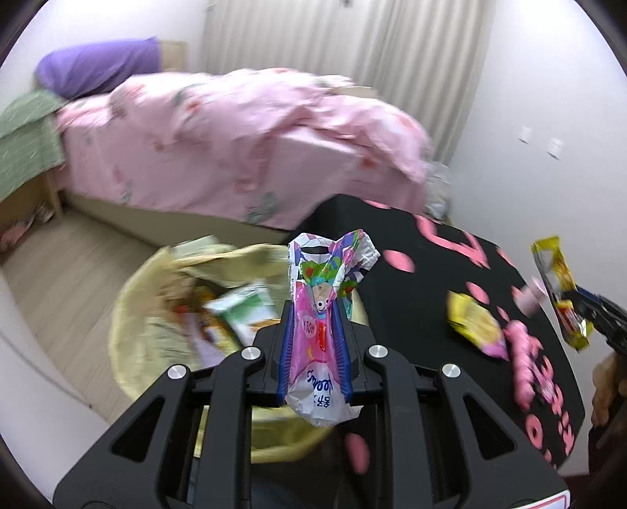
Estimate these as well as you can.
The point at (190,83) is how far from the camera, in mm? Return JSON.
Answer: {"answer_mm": 441}
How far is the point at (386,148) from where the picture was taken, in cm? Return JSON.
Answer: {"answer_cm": 47.5}
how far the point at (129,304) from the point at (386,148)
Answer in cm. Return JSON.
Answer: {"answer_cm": 53.1}
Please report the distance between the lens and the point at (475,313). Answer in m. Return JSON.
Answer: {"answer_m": 0.252}
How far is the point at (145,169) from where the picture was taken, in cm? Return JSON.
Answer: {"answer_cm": 64.7}
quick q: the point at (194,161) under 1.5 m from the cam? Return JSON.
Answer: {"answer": true}
